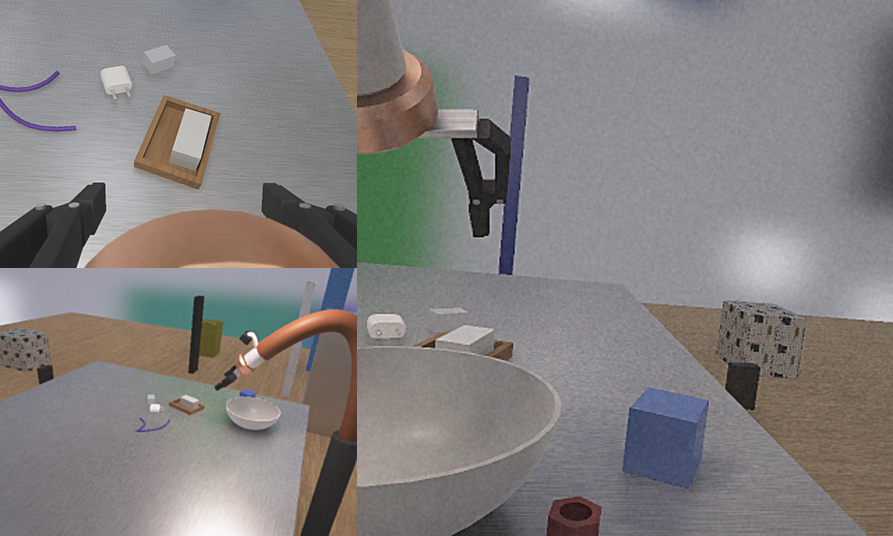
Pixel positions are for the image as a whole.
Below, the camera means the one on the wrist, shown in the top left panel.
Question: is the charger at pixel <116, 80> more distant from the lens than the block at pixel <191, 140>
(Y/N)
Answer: Y

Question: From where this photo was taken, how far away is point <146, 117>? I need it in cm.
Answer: 36.1 cm

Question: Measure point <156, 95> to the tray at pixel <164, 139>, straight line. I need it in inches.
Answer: 3.0 in

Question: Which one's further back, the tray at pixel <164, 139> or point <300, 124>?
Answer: Point <300, 124>

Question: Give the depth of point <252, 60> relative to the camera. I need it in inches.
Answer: 18.0 in

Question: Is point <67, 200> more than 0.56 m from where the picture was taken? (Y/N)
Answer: N

